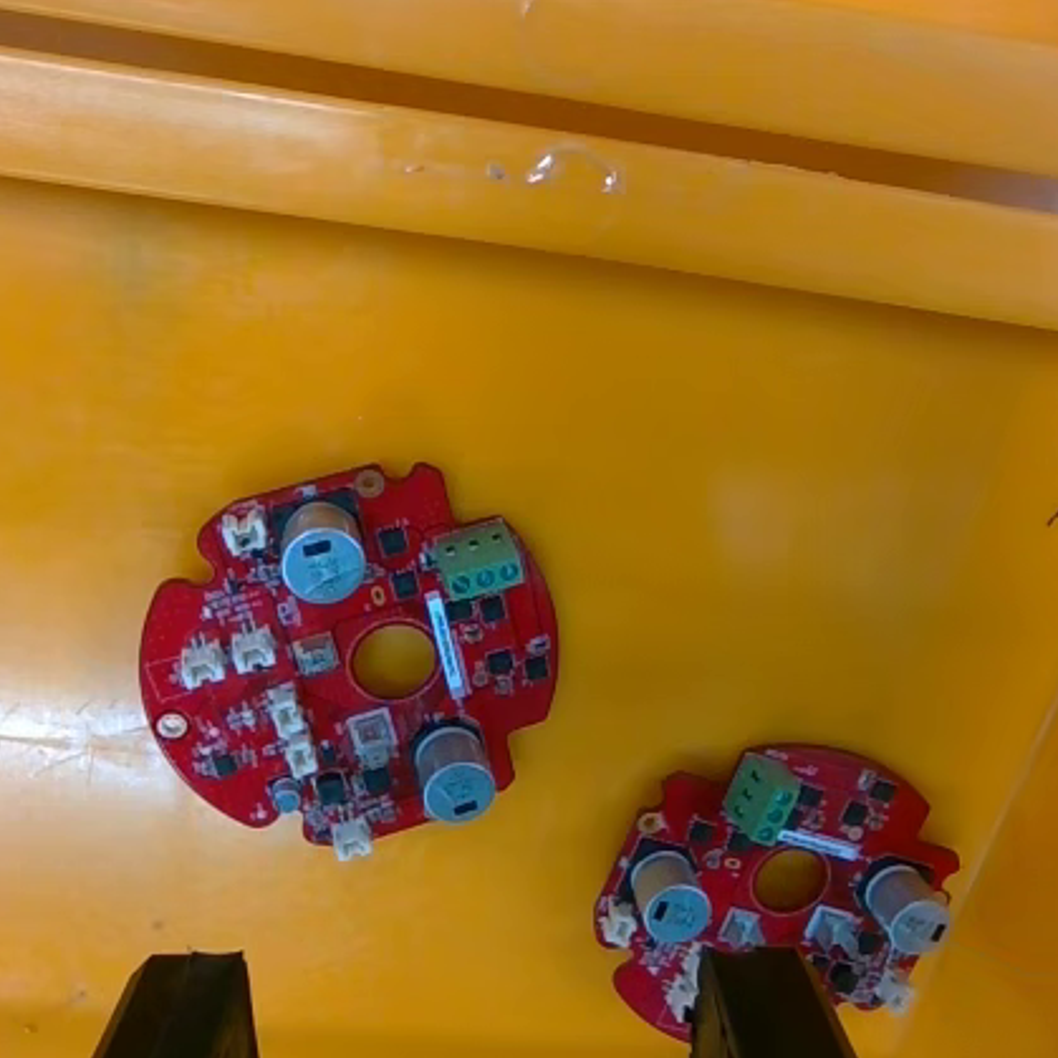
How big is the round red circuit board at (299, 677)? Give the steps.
Actual size ≈ 9.1 cm
Opposite edges: (152, 729), (547, 590)
Size in pixels = √((547 − 152)² + (729 − 590)²) = 419 px
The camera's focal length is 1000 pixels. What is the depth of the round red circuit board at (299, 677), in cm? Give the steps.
Depth = focal length × actual size / size in pixels = 1000 × 9.1 / 419 = 21.7 cm
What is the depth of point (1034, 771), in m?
0.248
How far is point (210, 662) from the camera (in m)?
0.210
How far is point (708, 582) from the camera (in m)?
0.223
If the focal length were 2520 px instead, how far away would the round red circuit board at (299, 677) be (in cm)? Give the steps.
Depth = focal length × actual size / size in pixels = 2520 × 9.1 / 419 = 54.7 cm
